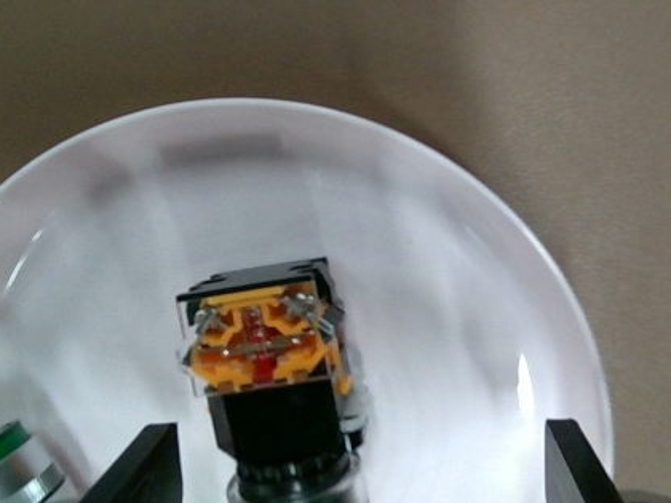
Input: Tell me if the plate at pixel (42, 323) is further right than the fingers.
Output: No
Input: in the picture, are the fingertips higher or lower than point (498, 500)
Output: Higher
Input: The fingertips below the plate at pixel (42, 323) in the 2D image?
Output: Yes
